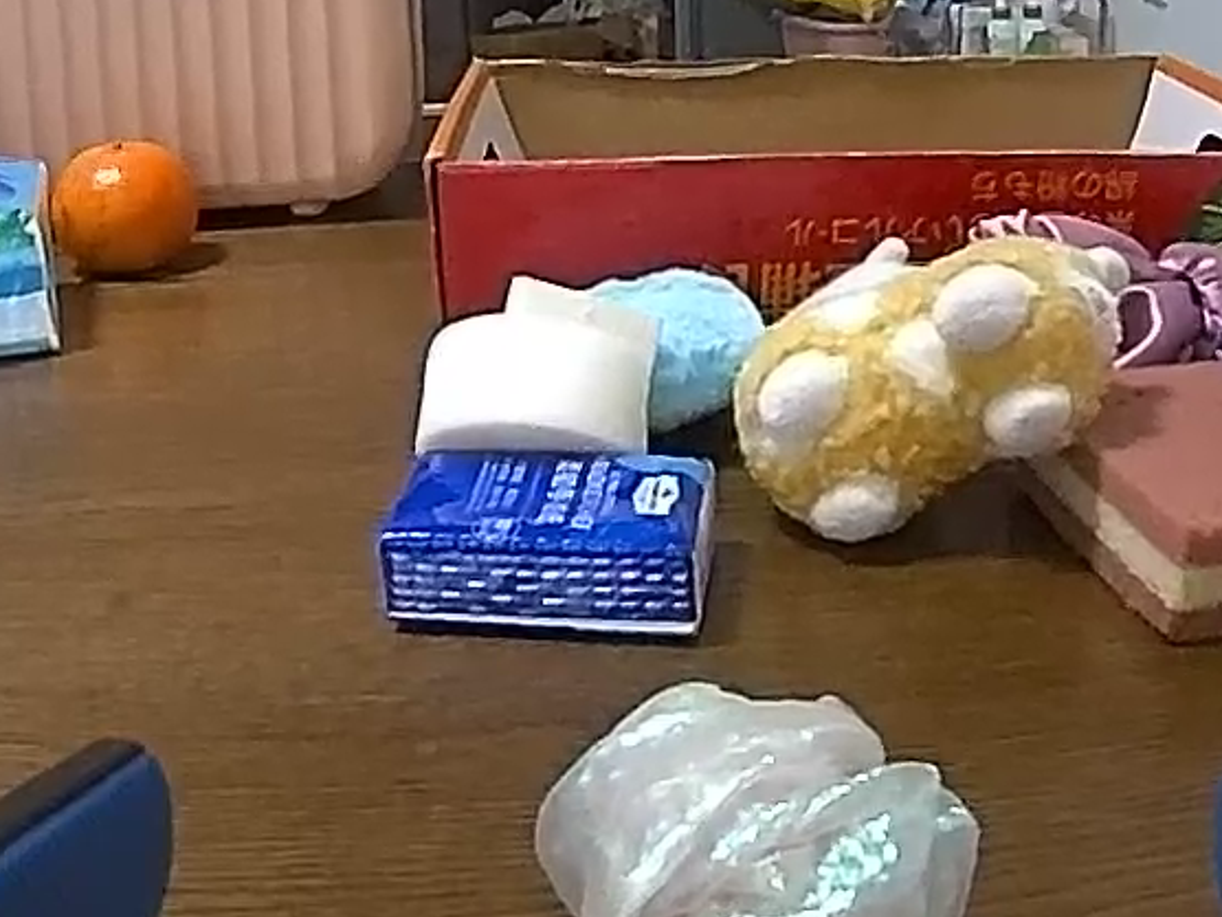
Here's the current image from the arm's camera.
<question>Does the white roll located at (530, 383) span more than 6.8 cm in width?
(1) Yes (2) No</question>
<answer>2</answer>
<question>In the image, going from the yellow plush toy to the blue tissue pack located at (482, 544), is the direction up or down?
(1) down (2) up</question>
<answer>1</answer>
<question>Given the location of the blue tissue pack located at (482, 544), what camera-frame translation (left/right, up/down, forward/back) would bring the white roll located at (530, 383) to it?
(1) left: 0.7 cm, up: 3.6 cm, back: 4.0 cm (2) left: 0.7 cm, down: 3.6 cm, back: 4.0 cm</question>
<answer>2</answer>
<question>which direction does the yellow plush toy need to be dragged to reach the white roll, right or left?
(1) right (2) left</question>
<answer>2</answer>
